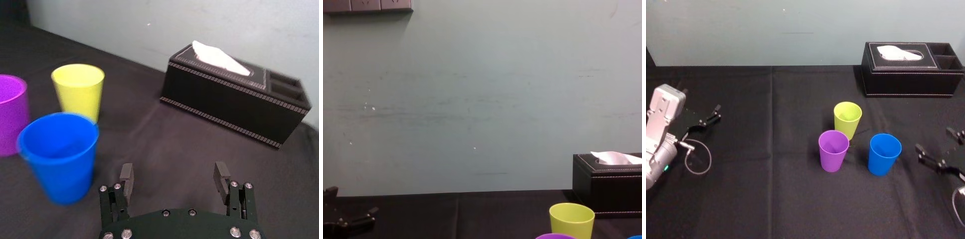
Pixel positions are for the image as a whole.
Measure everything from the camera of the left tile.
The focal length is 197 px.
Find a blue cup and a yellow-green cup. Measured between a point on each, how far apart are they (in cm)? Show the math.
Blue cup: pixel (59, 154), depth ≈ 22.0 cm
Yellow-green cup: pixel (79, 89), depth ≈ 24.7 cm
Difference in the image plane ≈ 7.8 cm
Depth difference = 24.7 - 22.0 = 2.7 cm
Straight-line distance = sqrt(difference in the image plane^2 + depth difference^2) = sqrt(7.8^2 + 2.7^2) = 8.3 cm
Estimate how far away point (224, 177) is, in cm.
16.4
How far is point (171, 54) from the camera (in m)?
0.759
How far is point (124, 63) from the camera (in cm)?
51.5
